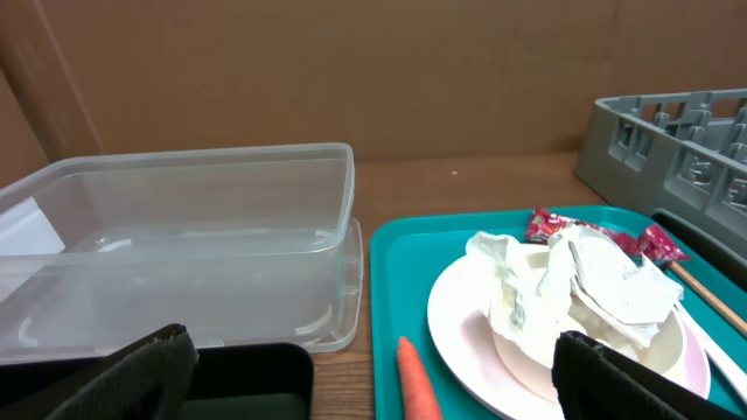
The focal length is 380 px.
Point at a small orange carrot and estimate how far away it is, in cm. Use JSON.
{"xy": [418, 396], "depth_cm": 23.5}
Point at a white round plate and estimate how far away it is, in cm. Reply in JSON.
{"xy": [458, 322], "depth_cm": 30.0}
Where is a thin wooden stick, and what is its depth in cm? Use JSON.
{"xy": [681, 272], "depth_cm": 33.8}
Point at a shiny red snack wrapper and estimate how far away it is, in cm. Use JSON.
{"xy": [655, 244], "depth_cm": 33.6}
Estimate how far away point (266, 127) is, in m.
0.588
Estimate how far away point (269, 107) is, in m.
0.573
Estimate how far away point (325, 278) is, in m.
0.273
